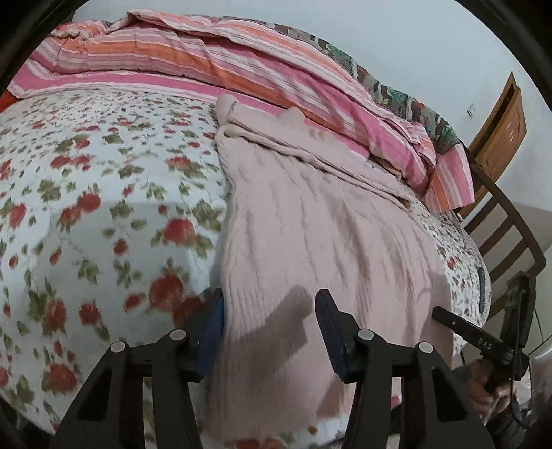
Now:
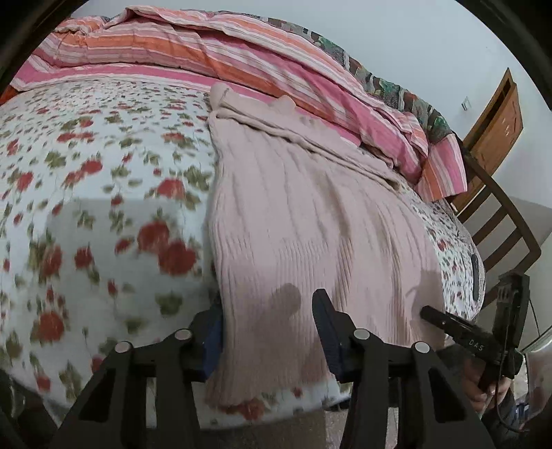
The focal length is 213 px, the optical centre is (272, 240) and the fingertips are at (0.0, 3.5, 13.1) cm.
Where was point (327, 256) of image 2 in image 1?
[345, 299]
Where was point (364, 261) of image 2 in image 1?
[381, 297]
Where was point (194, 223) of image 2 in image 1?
[207, 274]
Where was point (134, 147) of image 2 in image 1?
[134, 177]
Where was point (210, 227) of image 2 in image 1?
[222, 277]
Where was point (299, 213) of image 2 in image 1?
[316, 251]
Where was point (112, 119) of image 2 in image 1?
[110, 138]
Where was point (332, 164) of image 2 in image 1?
[345, 185]
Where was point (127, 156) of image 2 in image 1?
[128, 189]
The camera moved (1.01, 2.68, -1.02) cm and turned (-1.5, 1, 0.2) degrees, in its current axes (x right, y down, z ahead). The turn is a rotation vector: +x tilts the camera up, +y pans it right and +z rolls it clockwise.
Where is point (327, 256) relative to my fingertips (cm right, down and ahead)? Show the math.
Match in image 1: (345, 299)
Lens distortion: too large to triangulate
Depth ≈ 15.8 cm
Right of the camera ≈ 4.2 cm
Down from the camera ≈ 1.3 cm
From the fingertips = (right, down, depth) - fingertips = (4.2, 1.3, 15.8) - (0.0, 3.5, 13.1) = (4.2, -2.2, 2.7) cm
Between the fingers? no
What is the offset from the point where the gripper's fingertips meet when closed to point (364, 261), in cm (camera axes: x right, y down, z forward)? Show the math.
Match in image 1: (381, 297)
Lens distortion: too large to triangulate
Depth ≈ 17.6 cm
Right of the camera ≈ 8.2 cm
Down from the camera ≈ 1.9 cm
From the fingertips = (right, down, depth) - fingertips = (8.2, 1.9, 17.6) - (0.0, 3.5, 13.1) = (8.2, -1.6, 4.5) cm
Between the fingers? no
